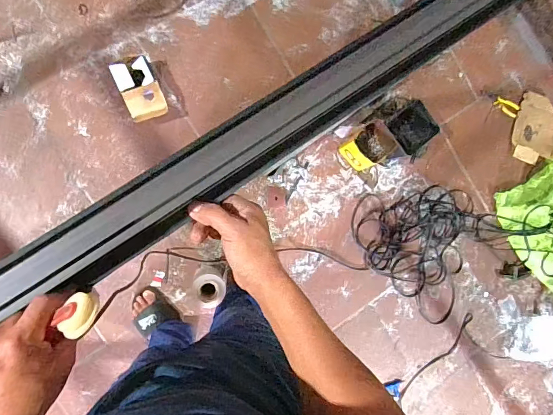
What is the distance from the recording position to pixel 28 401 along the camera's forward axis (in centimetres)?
34.1

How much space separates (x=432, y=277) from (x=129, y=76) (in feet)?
4.12

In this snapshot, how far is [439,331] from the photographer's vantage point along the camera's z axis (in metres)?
1.43

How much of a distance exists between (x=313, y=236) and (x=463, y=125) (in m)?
0.72

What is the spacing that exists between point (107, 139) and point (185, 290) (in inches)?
21.89

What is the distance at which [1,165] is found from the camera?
1.17 m

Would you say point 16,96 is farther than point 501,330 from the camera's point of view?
No

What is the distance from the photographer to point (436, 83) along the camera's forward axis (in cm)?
147.2

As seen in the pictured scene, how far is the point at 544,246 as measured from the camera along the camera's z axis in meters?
1.45

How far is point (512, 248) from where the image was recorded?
4.794ft

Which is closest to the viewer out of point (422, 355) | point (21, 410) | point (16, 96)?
point (21, 410)

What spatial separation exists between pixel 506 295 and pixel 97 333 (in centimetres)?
147.3

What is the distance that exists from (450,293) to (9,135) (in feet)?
5.24

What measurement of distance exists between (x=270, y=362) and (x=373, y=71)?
40.0 cm

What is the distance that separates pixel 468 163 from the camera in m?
1.46

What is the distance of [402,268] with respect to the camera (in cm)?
140.3

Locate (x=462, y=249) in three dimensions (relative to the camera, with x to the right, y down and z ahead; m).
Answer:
(0.706, 0.159, 1.448)

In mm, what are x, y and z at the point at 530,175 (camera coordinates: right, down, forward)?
(963, -121, 1448)

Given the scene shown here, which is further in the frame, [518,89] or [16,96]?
[518,89]

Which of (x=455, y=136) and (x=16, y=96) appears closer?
(x=16, y=96)

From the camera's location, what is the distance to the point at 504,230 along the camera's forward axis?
4.800 feet

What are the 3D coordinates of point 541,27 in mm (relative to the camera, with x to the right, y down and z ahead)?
(384, -260, 553)

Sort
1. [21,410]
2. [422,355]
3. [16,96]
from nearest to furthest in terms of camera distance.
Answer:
[21,410], [16,96], [422,355]
